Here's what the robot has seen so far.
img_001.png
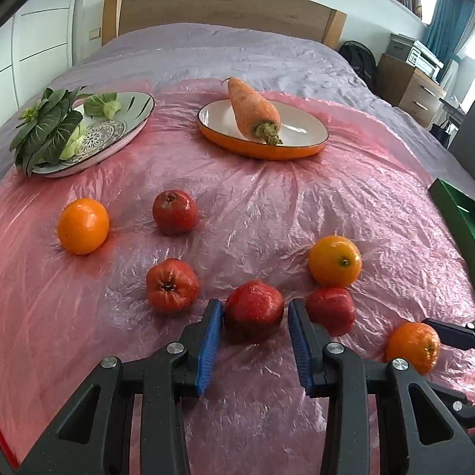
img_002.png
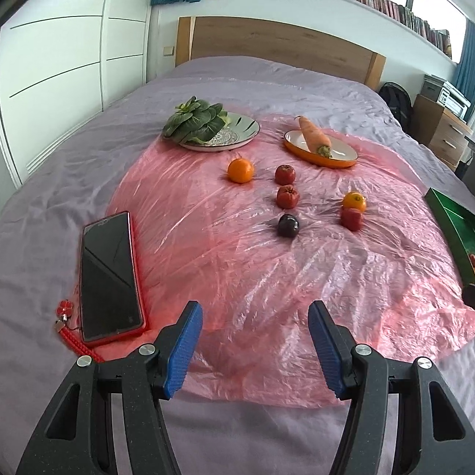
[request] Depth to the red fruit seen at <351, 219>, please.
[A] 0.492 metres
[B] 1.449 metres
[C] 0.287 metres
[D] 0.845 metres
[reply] C
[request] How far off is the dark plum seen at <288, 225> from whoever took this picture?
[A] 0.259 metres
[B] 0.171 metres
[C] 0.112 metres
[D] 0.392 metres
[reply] A
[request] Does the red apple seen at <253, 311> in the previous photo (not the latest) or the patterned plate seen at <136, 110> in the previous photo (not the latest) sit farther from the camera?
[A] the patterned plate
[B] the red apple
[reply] A
